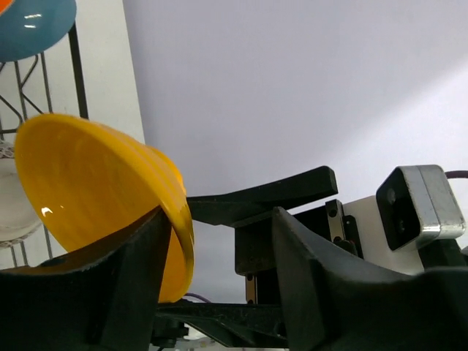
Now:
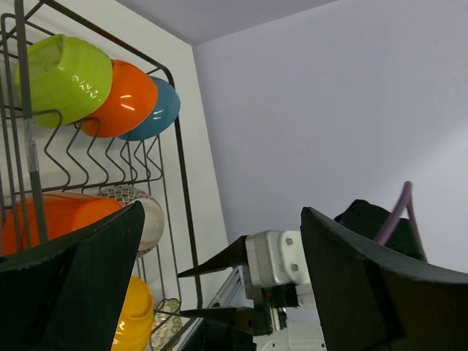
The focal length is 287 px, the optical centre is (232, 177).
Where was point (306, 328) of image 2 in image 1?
hidden
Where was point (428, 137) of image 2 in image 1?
[381, 104]
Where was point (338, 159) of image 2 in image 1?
[286, 120]
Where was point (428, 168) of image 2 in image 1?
[376, 138]
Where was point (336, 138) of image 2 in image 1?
[287, 95]
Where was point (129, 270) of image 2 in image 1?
on the gripper
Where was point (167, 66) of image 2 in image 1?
out of view
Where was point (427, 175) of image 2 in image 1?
[374, 145]
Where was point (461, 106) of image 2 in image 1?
[418, 74]
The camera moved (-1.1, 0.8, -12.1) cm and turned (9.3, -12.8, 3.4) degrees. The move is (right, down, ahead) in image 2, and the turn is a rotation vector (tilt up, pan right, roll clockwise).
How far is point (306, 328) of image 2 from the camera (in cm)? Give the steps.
In image 1: hidden, so can't triangulate
Estimated depth ~ 55.1 cm
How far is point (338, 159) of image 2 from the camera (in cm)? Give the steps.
In image 1: (286, 120)
Lens distortion: small
With the camera's turn undone = (286, 120) rotated by (-9.3, 12.8, -3.4) degrees = (352, 160)
Parallax in x = 352 - 338 = 14 px
Pixels from centre = 352 - 232 = 120 px
Depth = (focal length * move right - pixels from centre * move ahead) / parallax = (287 * (-1.1) - 120 * (-12.1)) / 14 = (-315.7 - (-1452)) / 14 = 1136.3 / 14 = 81.2 cm
